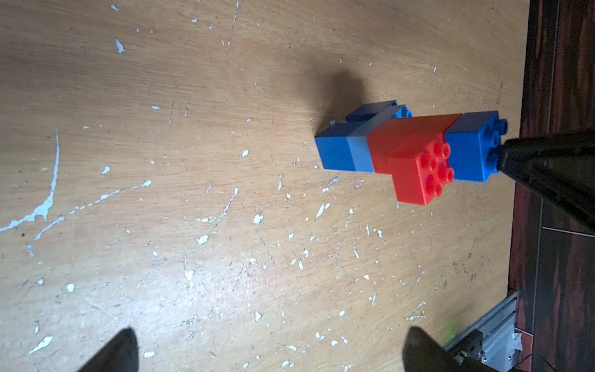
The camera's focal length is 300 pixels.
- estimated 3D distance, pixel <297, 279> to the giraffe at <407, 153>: 6 inches.
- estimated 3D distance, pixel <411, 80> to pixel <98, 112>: 14 inches.
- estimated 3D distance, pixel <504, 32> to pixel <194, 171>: 25 inches.
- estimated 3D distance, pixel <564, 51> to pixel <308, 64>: 27 inches.
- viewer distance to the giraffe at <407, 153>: 8 inches.
